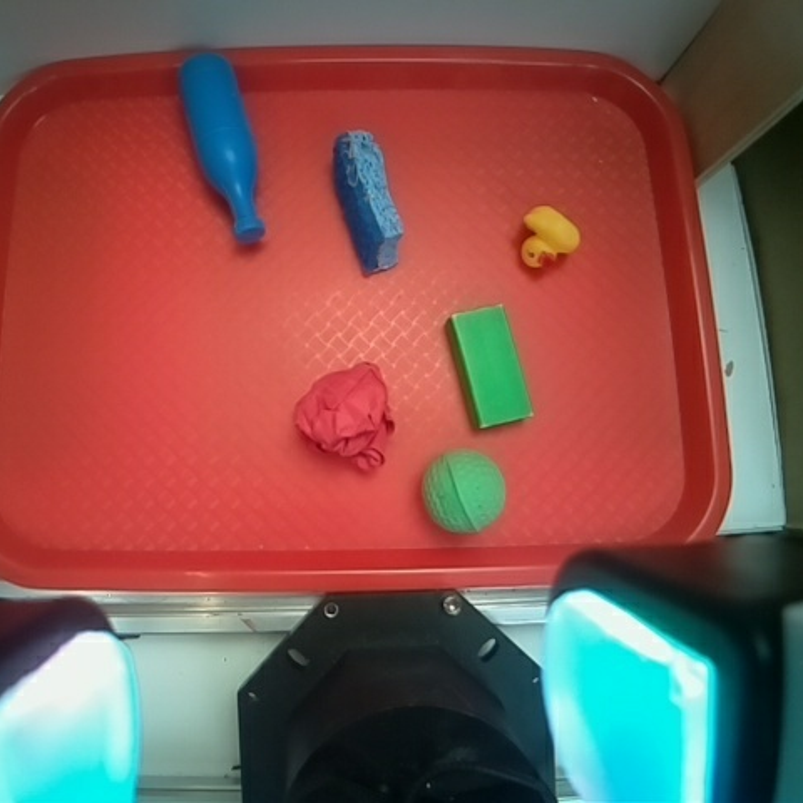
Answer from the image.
For the blue bottle, the width is 0.031 meters.
In camera coordinates, the red tray has a depth of 0.290 meters.
